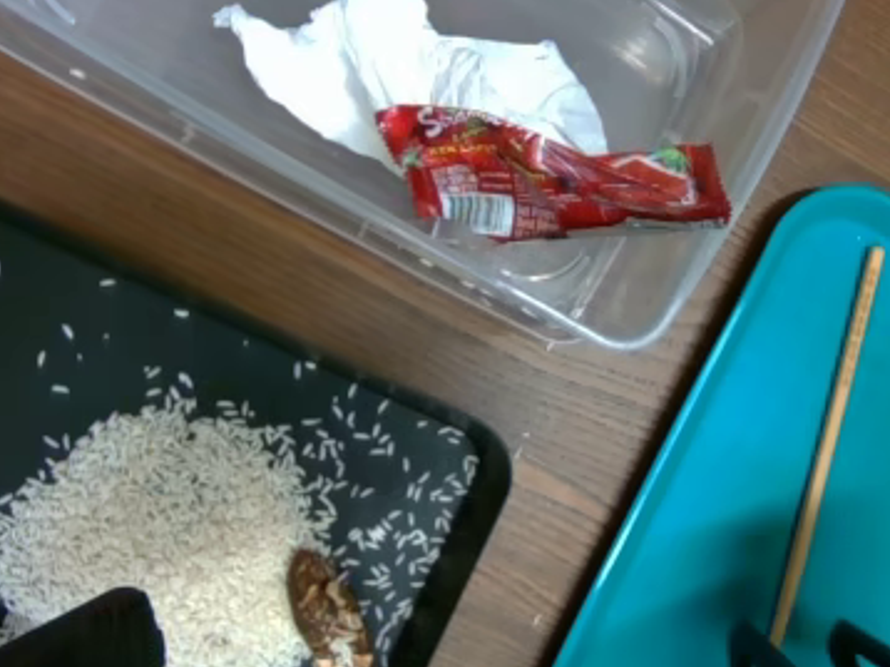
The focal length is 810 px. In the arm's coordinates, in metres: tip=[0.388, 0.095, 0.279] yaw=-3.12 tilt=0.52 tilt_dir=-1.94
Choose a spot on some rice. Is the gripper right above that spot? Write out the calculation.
Rice: at (167, 511)
Going straight down, the gripper lands at: (420, 432)
Offset right in the image ~ -0.108 m
Offset up in the image ~ -0.033 m
Image right, in the arm's axes = (cos(yaw), sin(yaw)) = (cos(-3.12), sin(-3.12)) = (-1.000, -0.022)
Image up, in the arm's axes = (-sin(yaw), cos(yaw)) = (0.022, -1.000)
Move = offset right * image right + offset up * image up = -0.108 * (-1.000, -0.022) + (-0.033) * (0.022, -1.000) = (0.107, 0.035) m
Target = tip + move = (0.388, 0.095) + (0.107, 0.035) = (0.495, 0.130) m
Length of the move = sqrt(0.107**2 + 0.035**2) = 0.113 m
Lined up (within 0.02 m)? 0.113 >= 0.02, so no
